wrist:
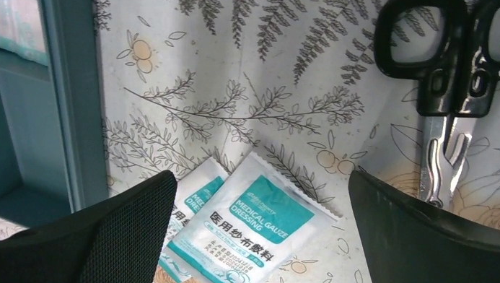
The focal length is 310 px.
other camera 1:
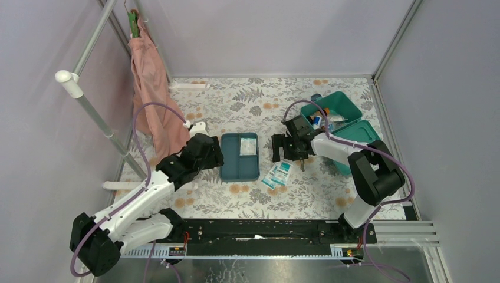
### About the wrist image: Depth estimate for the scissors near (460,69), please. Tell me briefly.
Close to 112 millimeters.

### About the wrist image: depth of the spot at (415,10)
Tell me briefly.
Roughly 112 millimeters.

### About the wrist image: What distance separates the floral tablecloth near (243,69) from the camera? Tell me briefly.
I'd say 143 millimeters.

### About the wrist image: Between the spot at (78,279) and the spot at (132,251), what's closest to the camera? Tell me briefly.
The spot at (78,279) sits closer.

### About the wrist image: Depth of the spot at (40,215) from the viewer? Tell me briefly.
I'd say 212 millimeters.

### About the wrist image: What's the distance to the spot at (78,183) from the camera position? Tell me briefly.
Approximately 173 millimeters.

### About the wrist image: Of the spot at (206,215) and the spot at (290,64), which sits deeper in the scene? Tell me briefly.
Looks like the spot at (206,215).

